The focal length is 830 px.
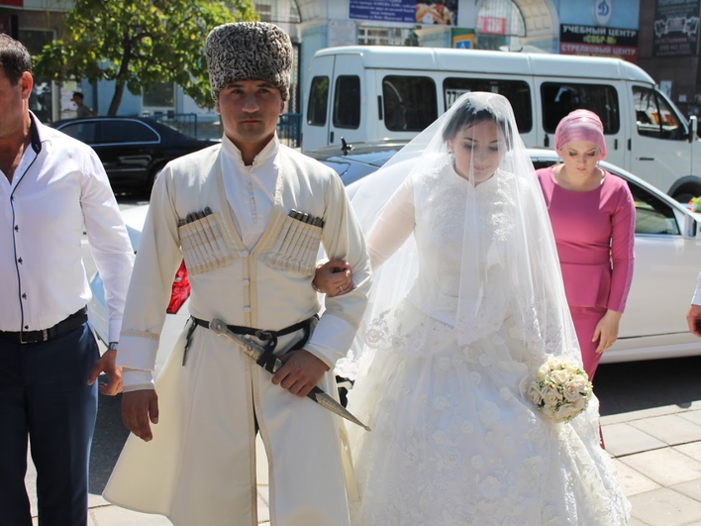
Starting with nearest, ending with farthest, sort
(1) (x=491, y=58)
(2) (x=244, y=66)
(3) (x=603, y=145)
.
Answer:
1. (2) (x=244, y=66)
2. (3) (x=603, y=145)
3. (1) (x=491, y=58)

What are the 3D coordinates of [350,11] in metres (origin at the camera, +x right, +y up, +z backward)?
(0.01, 7.63, -25.13)

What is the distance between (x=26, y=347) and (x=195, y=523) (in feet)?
2.71

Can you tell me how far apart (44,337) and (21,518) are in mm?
629

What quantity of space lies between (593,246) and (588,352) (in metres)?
0.52

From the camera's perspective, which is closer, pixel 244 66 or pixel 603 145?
pixel 244 66

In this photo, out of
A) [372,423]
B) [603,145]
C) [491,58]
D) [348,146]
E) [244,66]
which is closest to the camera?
[244,66]

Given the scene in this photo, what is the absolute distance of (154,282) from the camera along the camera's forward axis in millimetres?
2527

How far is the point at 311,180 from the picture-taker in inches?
103

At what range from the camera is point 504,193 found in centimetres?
333

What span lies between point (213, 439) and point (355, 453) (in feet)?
2.73

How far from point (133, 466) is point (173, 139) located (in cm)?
1313

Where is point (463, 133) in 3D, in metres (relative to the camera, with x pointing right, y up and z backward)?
(0.45, 0.51, -3.27)

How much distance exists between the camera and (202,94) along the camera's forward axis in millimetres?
16532

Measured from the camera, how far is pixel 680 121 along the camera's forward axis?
41.6 feet

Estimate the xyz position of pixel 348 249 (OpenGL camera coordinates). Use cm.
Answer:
(-1, 4, -266)

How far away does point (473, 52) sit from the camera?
11785mm

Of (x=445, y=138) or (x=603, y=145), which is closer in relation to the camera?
(x=445, y=138)

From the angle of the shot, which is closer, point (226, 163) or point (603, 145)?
point (226, 163)

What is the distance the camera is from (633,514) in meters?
4.07

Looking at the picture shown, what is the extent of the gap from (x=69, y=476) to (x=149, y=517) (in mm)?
1108

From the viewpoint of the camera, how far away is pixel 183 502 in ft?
8.34

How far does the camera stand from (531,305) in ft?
10.7
